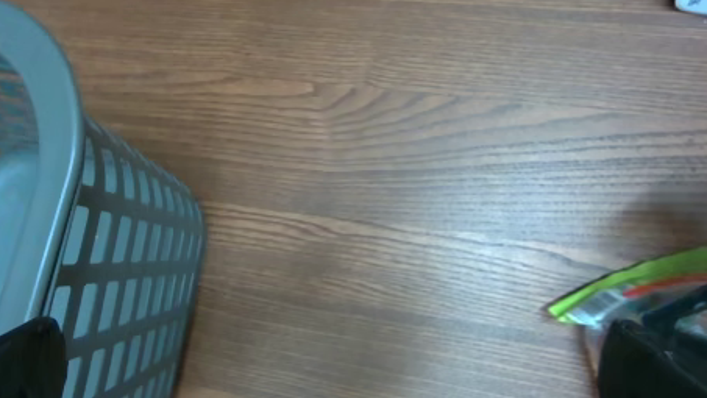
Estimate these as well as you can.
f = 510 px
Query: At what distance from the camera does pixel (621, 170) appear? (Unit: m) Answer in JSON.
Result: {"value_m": 0.437}
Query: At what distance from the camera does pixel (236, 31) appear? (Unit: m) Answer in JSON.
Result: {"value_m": 0.488}
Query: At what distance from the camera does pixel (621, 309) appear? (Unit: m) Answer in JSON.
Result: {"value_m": 0.424}
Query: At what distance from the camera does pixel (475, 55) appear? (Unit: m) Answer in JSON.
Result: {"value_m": 0.461}
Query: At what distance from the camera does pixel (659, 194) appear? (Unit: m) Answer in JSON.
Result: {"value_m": 0.432}
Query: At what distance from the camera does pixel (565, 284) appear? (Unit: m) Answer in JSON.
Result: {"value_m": 0.430}
